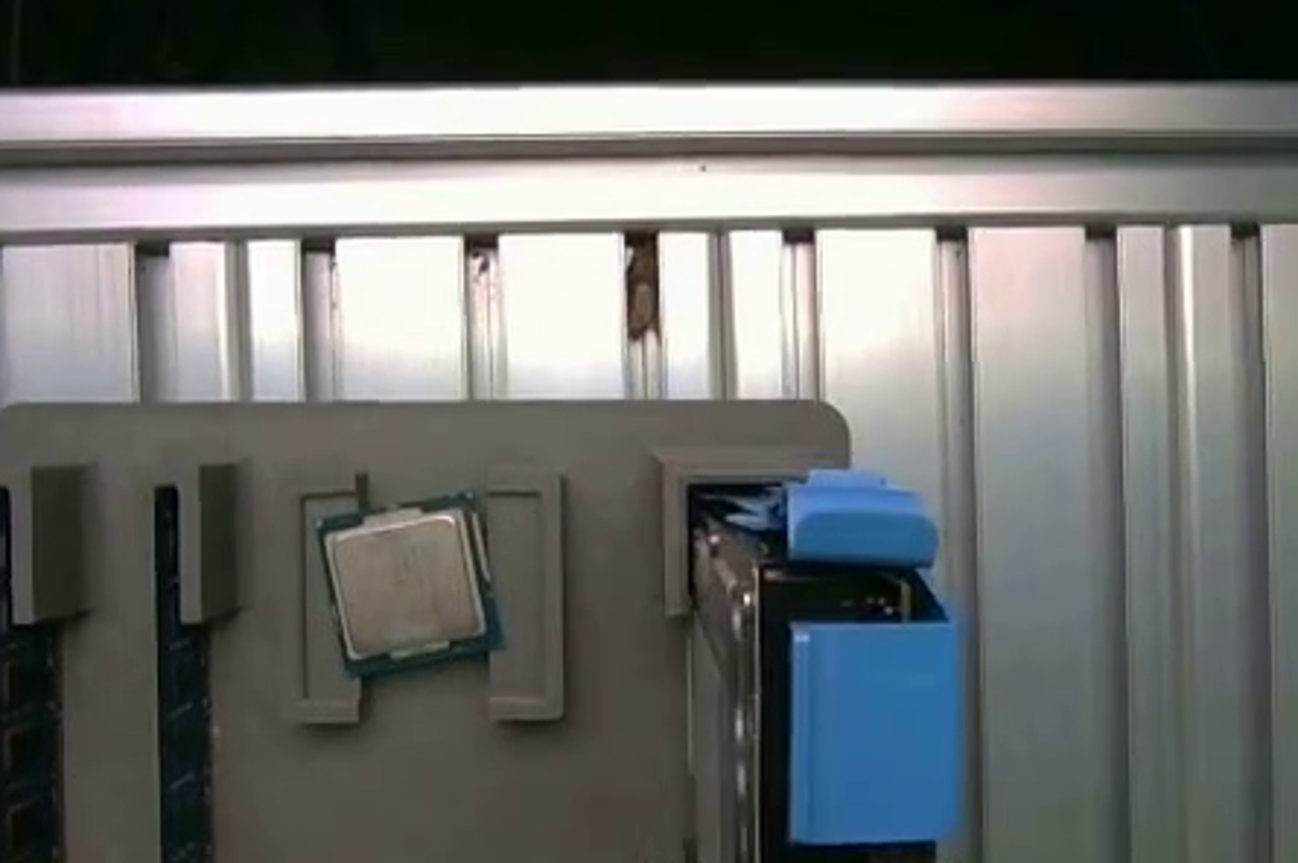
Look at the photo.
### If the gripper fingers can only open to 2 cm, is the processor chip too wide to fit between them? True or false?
true

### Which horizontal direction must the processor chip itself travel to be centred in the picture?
right

